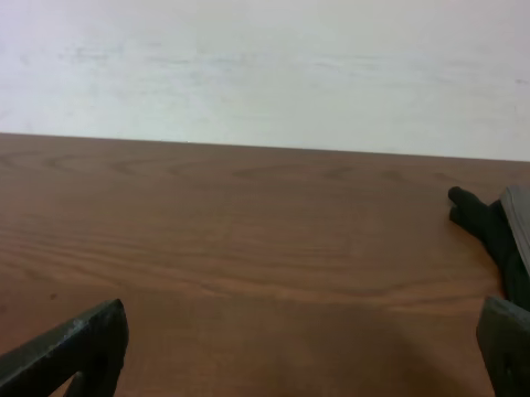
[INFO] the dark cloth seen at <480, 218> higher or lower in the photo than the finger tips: higher
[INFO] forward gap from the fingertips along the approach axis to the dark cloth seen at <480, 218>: 0.29 metres
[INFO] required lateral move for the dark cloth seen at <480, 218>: right
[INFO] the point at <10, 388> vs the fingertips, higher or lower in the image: lower
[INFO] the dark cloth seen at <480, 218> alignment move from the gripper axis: 0.20 metres right, 0.12 metres down
